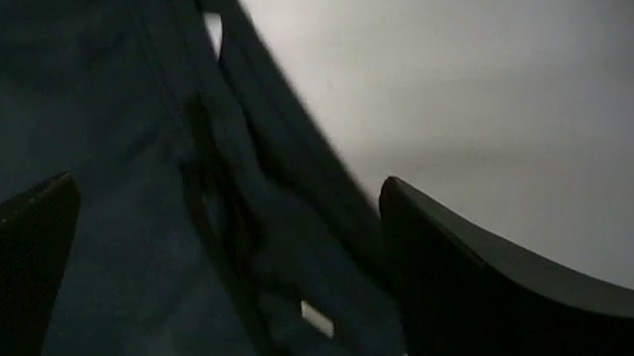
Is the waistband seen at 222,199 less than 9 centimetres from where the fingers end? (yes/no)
No
